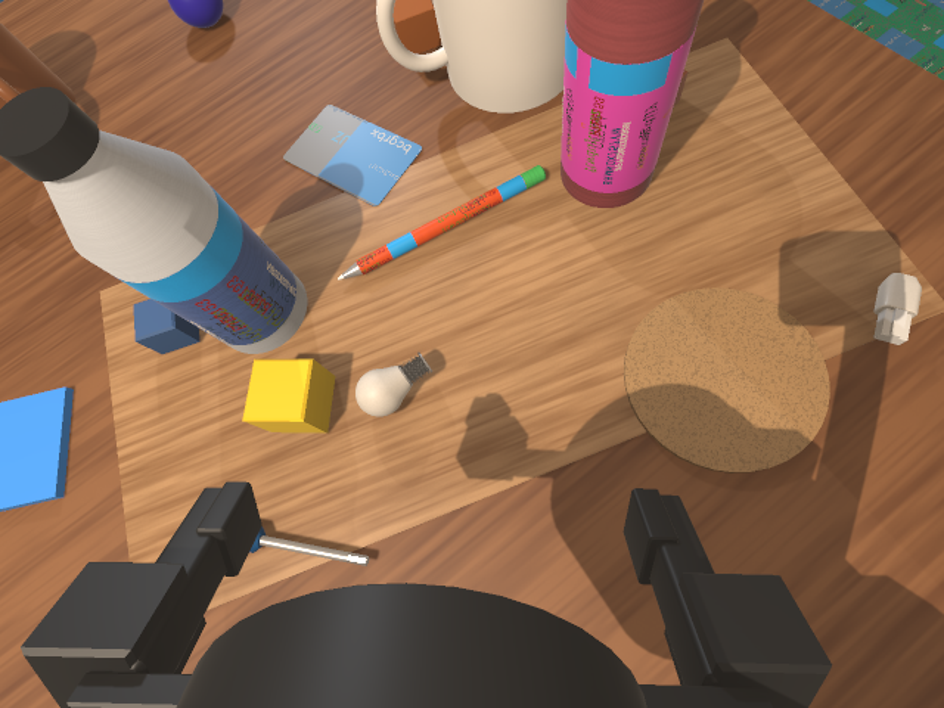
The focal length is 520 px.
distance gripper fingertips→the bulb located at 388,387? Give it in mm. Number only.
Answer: 137
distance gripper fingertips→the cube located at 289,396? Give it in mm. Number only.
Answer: 152
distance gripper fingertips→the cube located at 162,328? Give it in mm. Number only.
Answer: 239
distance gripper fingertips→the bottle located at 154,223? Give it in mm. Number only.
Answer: 166
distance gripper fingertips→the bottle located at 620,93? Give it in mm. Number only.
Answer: 199
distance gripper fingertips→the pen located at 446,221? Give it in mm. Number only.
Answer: 214
